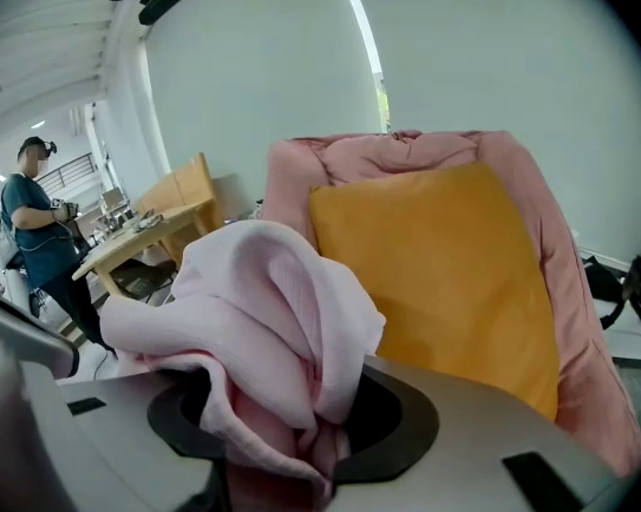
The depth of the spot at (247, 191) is 106.2 cm.
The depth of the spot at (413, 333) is 18.7 cm.
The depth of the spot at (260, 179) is 98.6 cm.
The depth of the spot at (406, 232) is 23.6 cm.
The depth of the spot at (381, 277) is 22.1 cm.
